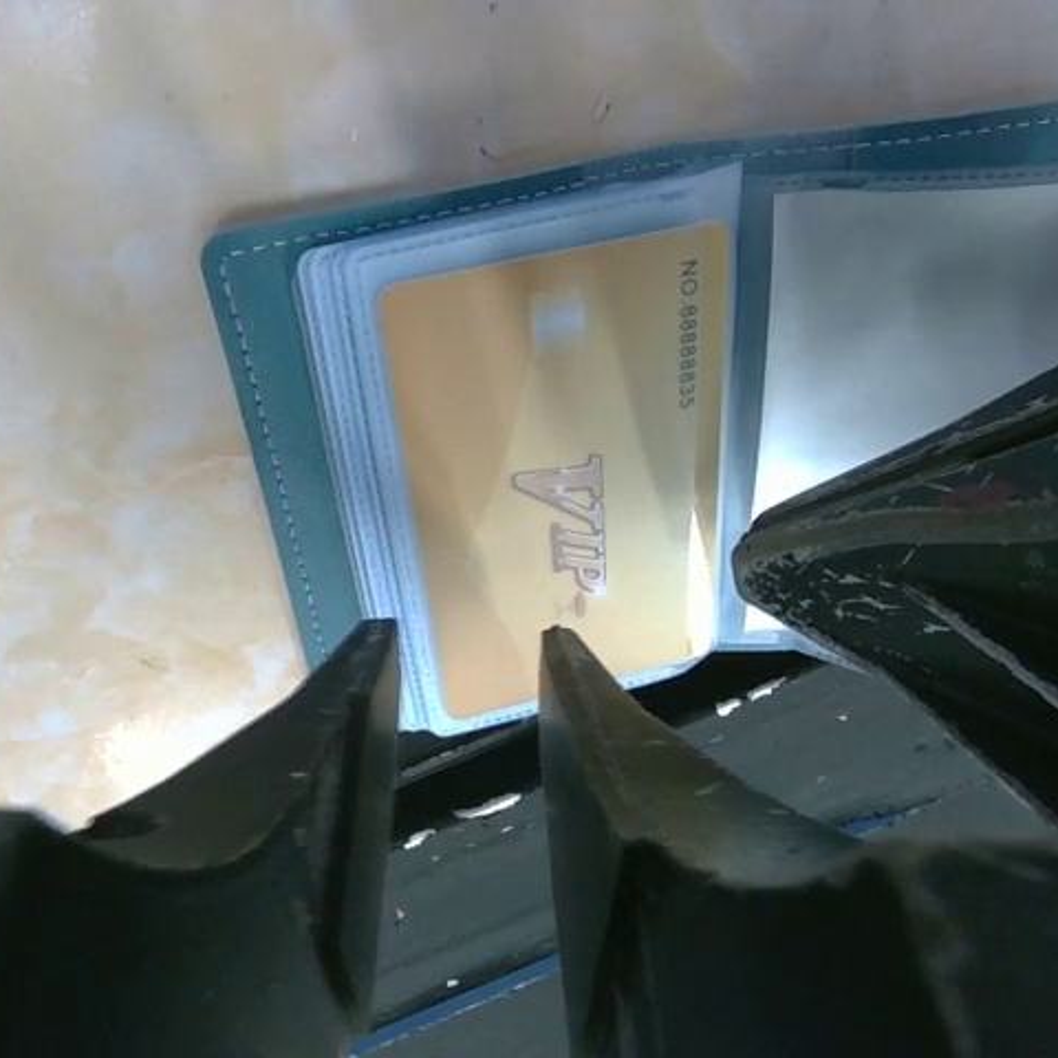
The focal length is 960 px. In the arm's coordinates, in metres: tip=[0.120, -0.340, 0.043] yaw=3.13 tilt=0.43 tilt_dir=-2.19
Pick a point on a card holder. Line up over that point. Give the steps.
Card holder: at (878, 214)
Where the gripper would land: (433, 584)
Error right in the picture ~ 0.071 m
Error up in the picture ~ 0.060 m
Picture right, in the arm's axes = (cos(yaw), sin(yaw)) = (cos(3.13), sin(3.13)) = (-1.000, 0.012)
Picture up, in the arm's axes = (-sin(yaw), cos(yaw)) = (-0.012, -1.000)
Move = error right * picture right + error up * picture up = 0.071 * (-1.000, 0.012) + 0.060 * (-0.012, -1.000) = (-0.072, -0.059) m
Target = tip + move = (0.120, -0.340) + (-0.072, -0.059) = (0.048, -0.399) m
Distance to move = sqrt((-0.072)**2 + (-0.059)**2) = 0.093 m
Lined up before moving (within 0.02 m)? 0.093 >= 0.02, so no
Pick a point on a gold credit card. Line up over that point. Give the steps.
Gold credit card: at (554, 351)
Where the gripper would land: (433, 584)
Error right in the picture ~ 0.020 m
Error up in the picture ~ 0.040 m
Picture right, in the arm's axes = (cos(yaw), sin(yaw)) = (cos(3.13), sin(3.13)) = (-1.000, 0.012)
Picture up, in the arm's axes = (-sin(yaw), cos(yaw)) = (-0.012, -1.000)
Move = error right * picture right + error up * picture up = 0.020 * (-1.000, 0.012) + 0.040 * (-0.012, -1.000) = (-0.020, -0.040) m
Target = tip + move = (0.120, -0.340) + (-0.020, -0.040) = (0.100, -0.380) m
Distance to move = sqrt((-0.020)**2 + (-0.040)**2) = 0.045 m
Lined up before moving (within 0.02 m)? 0.045 >= 0.02, so no
